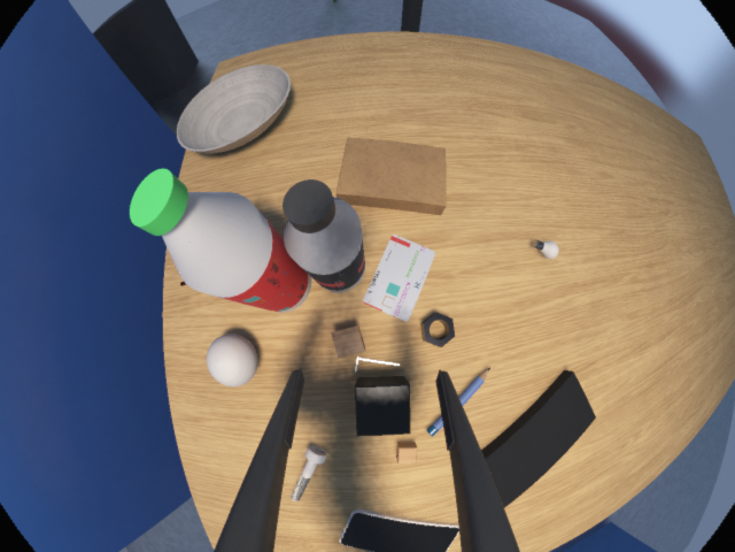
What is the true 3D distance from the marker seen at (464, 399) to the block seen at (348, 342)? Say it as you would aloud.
Fourteen centimetres
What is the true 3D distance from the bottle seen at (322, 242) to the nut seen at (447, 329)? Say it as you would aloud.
Seventeen centimetres
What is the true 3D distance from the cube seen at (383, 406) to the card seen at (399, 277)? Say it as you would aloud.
Fourteen centimetres
